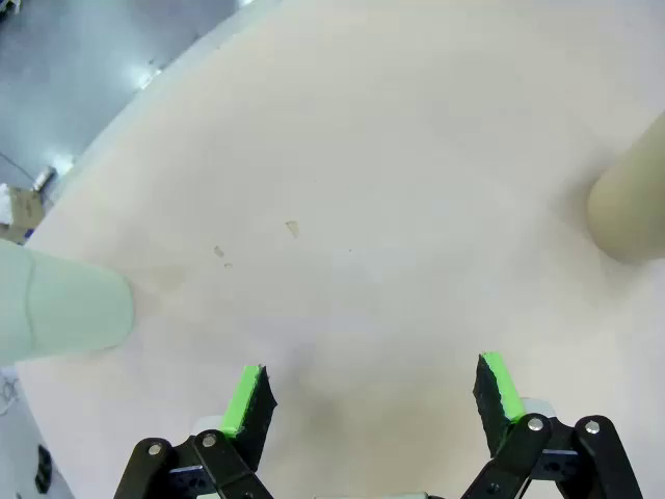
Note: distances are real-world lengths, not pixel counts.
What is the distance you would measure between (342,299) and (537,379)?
0.140 metres

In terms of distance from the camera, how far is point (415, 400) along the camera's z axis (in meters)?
0.225

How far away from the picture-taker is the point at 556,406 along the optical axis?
0.204 meters

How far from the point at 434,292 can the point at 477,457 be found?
0.378ft

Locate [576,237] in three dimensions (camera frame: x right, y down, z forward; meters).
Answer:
(0.162, -0.012, 0.216)

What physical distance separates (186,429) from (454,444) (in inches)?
7.75

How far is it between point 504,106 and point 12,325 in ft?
1.152

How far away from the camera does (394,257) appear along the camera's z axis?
241 millimetres

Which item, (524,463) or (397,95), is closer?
(524,463)

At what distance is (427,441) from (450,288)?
101 mm

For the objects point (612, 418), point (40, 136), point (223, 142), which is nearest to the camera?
point (612, 418)

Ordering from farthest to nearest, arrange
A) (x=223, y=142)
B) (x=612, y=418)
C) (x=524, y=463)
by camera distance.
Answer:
(x=223, y=142) → (x=612, y=418) → (x=524, y=463)

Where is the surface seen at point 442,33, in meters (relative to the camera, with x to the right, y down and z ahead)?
(0.087, -0.177, 0.256)

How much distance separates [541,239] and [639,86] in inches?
6.85

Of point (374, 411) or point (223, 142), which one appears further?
point (223, 142)

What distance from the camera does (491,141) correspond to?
237 mm

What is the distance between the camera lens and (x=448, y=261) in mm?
234

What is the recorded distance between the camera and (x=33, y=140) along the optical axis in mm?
1707

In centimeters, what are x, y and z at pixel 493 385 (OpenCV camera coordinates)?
(5.2, 4.2, 11.1)

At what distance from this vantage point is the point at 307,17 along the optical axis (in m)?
0.285

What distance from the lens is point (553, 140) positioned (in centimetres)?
22.7

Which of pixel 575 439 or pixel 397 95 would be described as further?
pixel 397 95

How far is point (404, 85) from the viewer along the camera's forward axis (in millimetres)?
257
